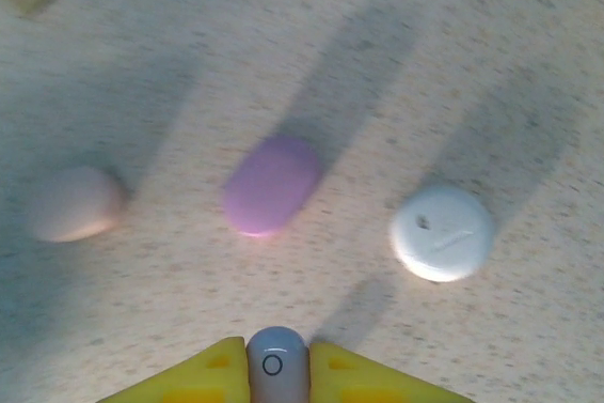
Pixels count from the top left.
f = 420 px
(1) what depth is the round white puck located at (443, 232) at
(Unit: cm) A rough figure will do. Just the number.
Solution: 21
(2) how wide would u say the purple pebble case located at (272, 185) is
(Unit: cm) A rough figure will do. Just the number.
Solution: 4
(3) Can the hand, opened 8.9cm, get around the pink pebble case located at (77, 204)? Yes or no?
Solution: yes
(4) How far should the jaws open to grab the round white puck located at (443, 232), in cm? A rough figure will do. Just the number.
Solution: 5
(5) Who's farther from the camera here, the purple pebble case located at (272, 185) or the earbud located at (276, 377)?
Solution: purple pebble case
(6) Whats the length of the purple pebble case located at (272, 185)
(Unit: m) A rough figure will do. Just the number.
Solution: 0.06
